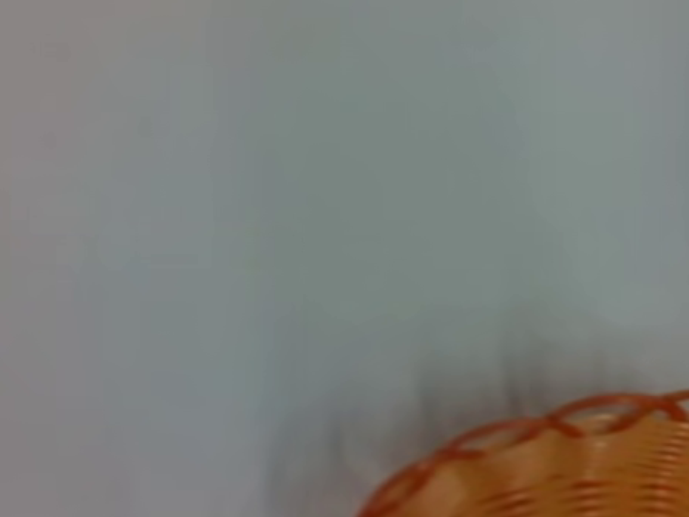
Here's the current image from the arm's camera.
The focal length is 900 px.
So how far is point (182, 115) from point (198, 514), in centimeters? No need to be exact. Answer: about 14 centimeters
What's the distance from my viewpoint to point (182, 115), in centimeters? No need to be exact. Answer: about 31 centimeters
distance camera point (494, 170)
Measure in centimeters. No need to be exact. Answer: about 32 centimeters
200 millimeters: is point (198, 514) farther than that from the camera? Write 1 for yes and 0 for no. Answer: 1
